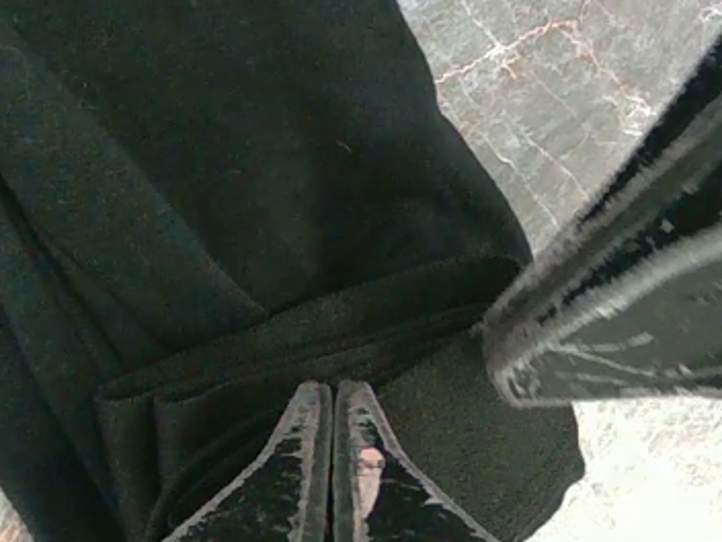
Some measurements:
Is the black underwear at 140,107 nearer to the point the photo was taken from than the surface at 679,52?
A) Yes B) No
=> A) Yes
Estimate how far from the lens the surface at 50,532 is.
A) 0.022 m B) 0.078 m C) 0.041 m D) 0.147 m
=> D) 0.147 m
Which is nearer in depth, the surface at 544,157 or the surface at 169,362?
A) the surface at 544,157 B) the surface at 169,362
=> B) the surface at 169,362
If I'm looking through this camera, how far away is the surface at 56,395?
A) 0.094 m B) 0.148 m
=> B) 0.148 m
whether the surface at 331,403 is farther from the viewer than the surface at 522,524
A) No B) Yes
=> A) No
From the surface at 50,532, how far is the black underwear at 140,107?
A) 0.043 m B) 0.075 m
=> B) 0.075 m
